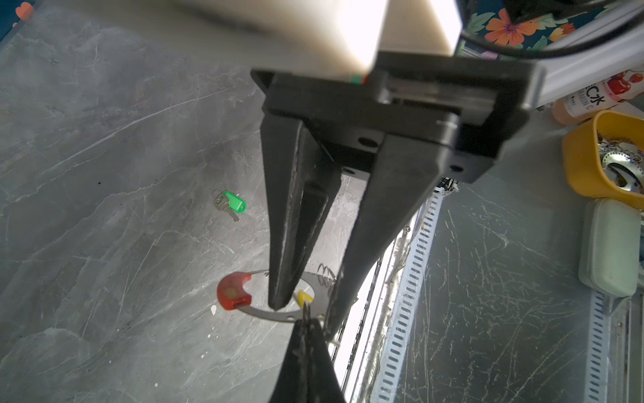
Operator: How big is the depth gap between the surface at (386, 347) and the surface at (382, 167)?
Robot: approx. 299 mm
Operator: Estimate how far from the lens the surface at (519, 276) is.
Robot: approx. 426 mm
Operator: Is the surface at (437, 71) less than 100 mm out from the lens? Answer yes or no.
Robot: yes
Operator: Relative to the camera, is the surface at (44, 87) nearer than the surface at (512, 126)? Answer yes or no.
Robot: no
Operator: So how far away from us is the surface at (132, 377) in this picture?
Robot: approx. 328 mm
